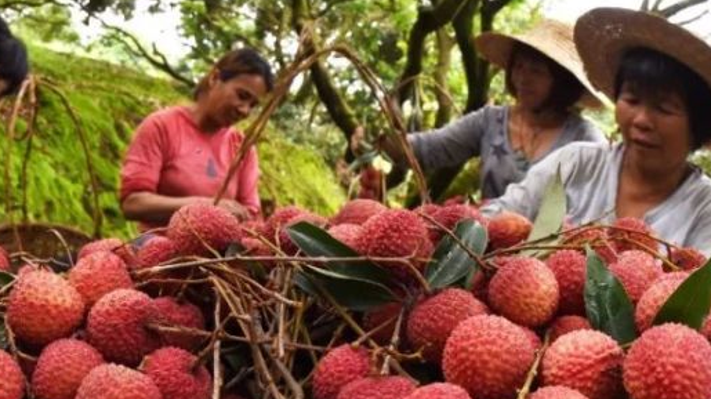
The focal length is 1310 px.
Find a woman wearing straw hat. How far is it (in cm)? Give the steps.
Position in the image: (652, 137)
Endpoints: (652, 15), (652, 228)
Apparent size = 228 − 15 = 213 px
Real size ≈ 41.3 cm
Distance from the camera = focal length × real size ÷ apparent size = 1310 × 41.3 ÷ 213 = 254.0 cm
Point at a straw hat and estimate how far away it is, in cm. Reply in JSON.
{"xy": [681, 47], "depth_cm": 248.3}
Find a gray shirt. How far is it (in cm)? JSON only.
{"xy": [599, 196], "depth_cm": 263.6}
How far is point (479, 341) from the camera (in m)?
1.395
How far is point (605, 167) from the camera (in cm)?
265.5
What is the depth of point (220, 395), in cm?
148.8
